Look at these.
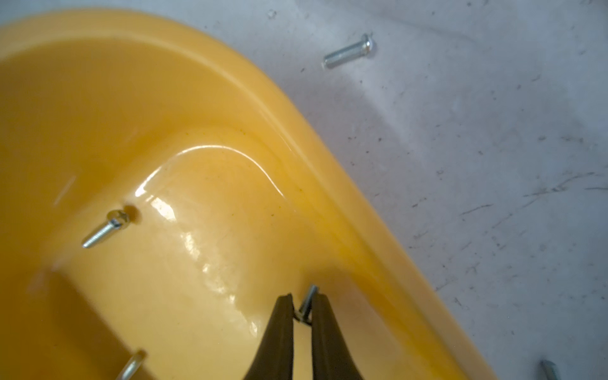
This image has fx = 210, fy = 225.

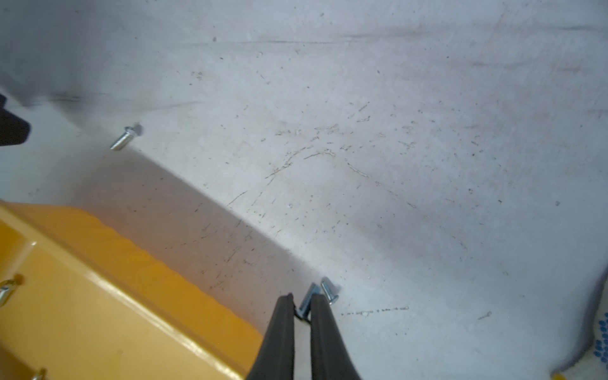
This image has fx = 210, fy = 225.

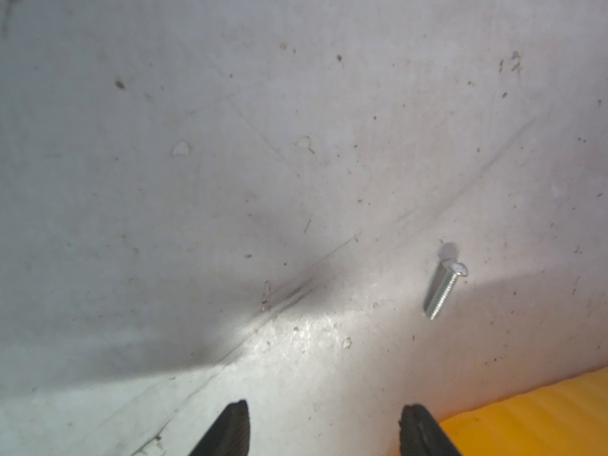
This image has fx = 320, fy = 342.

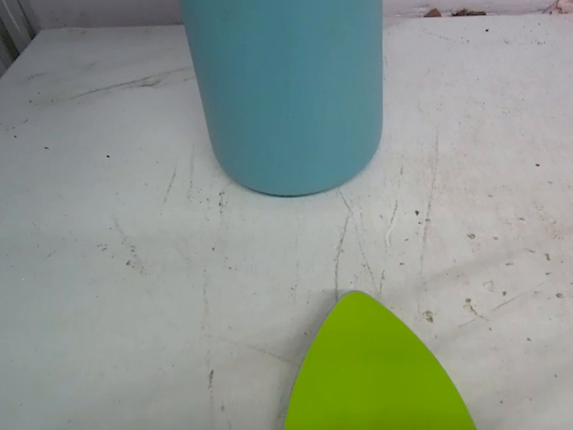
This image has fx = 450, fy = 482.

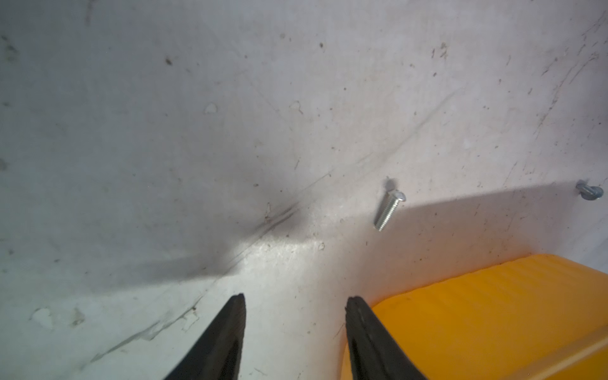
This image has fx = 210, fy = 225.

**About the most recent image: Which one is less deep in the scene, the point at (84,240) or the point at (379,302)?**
The point at (84,240).

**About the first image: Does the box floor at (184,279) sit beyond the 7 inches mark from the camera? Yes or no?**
No.

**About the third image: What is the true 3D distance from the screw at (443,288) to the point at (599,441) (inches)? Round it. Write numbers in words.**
Three inches.

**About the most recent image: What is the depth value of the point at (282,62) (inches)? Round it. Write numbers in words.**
Three inches.

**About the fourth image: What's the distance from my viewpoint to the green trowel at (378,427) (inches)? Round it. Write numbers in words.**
Six inches.

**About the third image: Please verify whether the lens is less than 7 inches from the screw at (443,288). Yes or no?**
Yes.

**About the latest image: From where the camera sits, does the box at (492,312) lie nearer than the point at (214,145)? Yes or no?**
No.

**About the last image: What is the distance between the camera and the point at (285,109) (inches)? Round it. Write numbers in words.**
Four inches.

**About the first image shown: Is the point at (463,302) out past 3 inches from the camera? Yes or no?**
Yes.

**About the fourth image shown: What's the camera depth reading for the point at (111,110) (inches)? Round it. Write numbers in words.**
Thirteen inches.

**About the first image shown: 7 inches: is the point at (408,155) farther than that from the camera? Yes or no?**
No.

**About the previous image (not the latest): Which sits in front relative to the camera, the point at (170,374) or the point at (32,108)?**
The point at (170,374).

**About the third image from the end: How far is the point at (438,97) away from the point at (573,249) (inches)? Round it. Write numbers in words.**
Four inches.

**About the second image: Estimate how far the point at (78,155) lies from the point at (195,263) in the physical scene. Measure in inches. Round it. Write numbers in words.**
Five inches.

